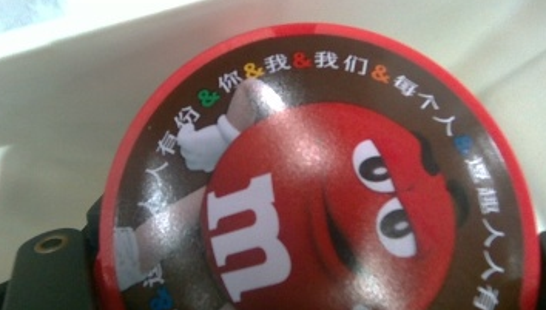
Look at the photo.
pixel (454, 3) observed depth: 8.9 centimeters
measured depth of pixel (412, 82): 5.1 centimeters
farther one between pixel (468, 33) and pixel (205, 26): pixel (468, 33)
